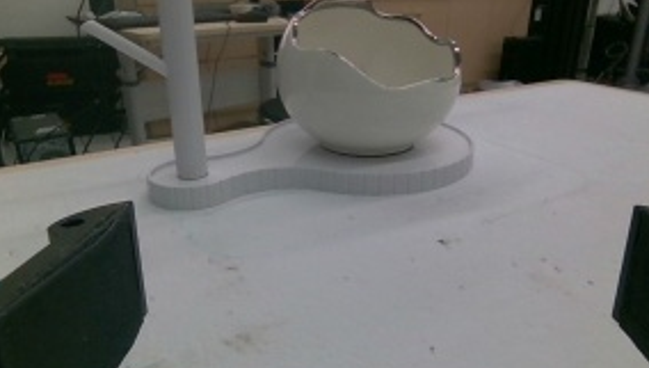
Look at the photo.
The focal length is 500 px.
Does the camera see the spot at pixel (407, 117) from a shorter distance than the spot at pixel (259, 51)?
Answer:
Yes.
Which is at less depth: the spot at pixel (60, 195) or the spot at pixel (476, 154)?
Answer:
The spot at pixel (60, 195).
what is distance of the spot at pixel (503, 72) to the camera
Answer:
Around 3.286 m.
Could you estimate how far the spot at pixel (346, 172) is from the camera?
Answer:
Around 0.334 m.
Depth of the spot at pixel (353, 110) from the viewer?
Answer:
Around 0.327 m.
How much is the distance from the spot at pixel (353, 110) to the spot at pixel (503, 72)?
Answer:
Around 3.255 m.
